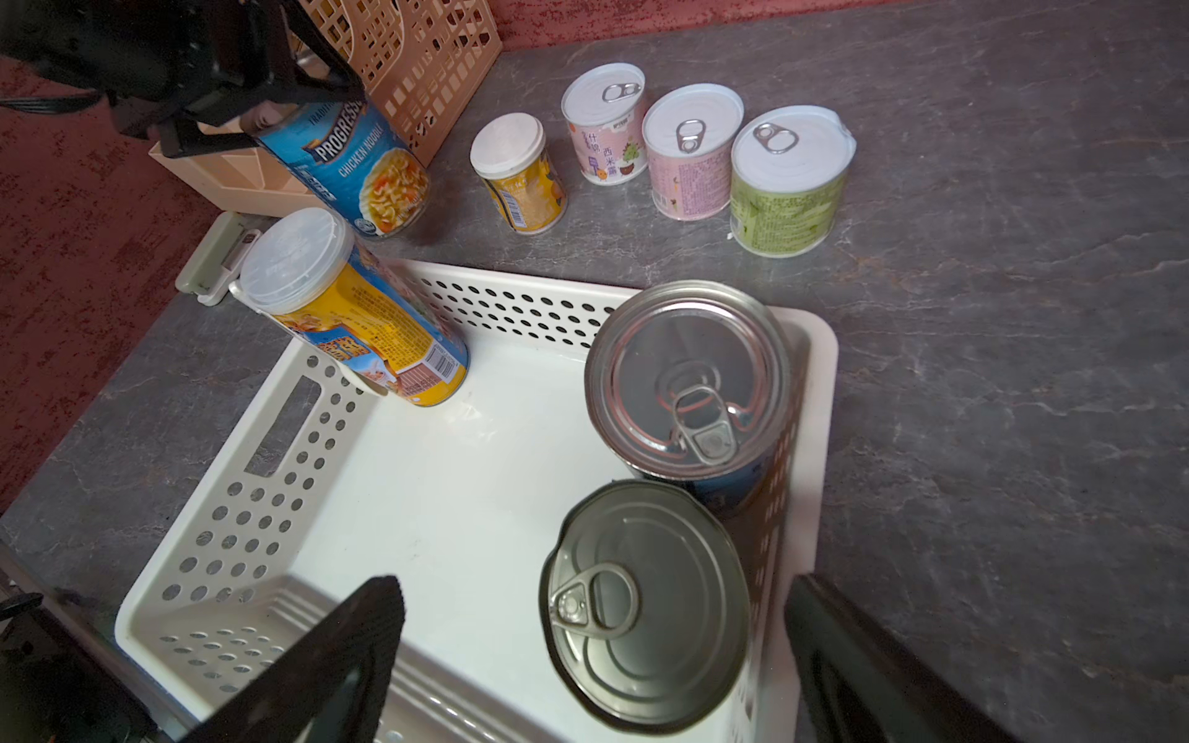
(1) For a two-finger grasp, how wide is the green can at column 794, row 148, in inches?
Solution: About 2.9 in.
(2) Check whether the width of the silver-lidded can at column 687, row 362 is under 8 in. (Y/N)
Solution: Y.
(3) Tell me the distance between the camera and the basket at column 336, row 493. (in inches)
Solution: About 12.9 in.
(4) How much is the width of the yellow can at column 311, row 277, in inches?
Solution: About 2.6 in.
